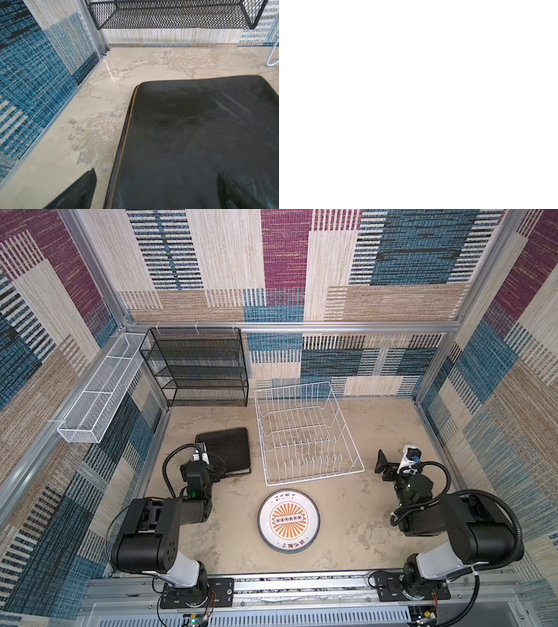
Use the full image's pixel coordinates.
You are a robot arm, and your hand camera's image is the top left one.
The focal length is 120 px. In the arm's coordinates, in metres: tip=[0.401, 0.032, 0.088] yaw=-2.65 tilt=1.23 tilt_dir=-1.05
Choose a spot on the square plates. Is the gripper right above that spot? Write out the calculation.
Square plates: pixel (206, 134)
Going straight down, the gripper lands at: (157, 189)
Offset right in the image ≈ 0.060 m
Offset up in the image ≈ 0.051 m
Image right, in the arm's axes = (cos(yaw), sin(yaw)) = (cos(-2.65), sin(-2.65)) = (-0.882, -0.472)
Image up, in the arm's axes = (-sin(yaw), cos(yaw)) = (0.472, -0.882)
Move = offset right × image right + offset up × image up = 0.060 × (-0.882, -0.472) + 0.051 × (0.472, -0.882) = (-0.029, -0.073) m
Goal = tip + move = (0.401, 0.032) + (-0.029, -0.073) = (0.372, -0.041) m
Length of the move = √((-0.029)² + (-0.073)²) = 0.079 m
Lined up (within 0.02 m)? 0.079 ≥ 0.02, so no
